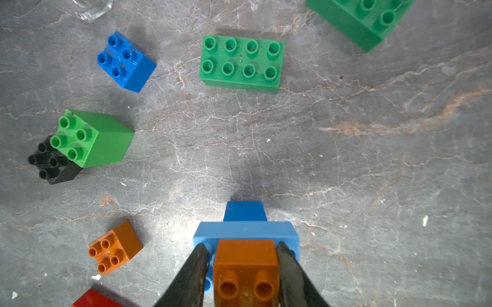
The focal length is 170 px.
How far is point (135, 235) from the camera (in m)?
0.177
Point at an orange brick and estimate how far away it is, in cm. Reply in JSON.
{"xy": [246, 262], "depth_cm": 8.2}
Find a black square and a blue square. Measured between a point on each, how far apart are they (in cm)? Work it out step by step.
Black square: pixel (50, 164), depth ≈ 15.5 cm
Blue square: pixel (125, 61), depth ≈ 14.4 cm
Gap across the image ≈ 11.1 cm
Depth gap = 15.5 − 14.4 = 1.1 cm
Total distance = √(gap across the image² + depth gap²) = √(11.1² + 1.1²) = 11.2 cm
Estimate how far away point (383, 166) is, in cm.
14.4
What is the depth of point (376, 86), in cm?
14.0
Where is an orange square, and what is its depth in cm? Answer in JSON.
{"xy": [115, 247], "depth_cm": 16.0}
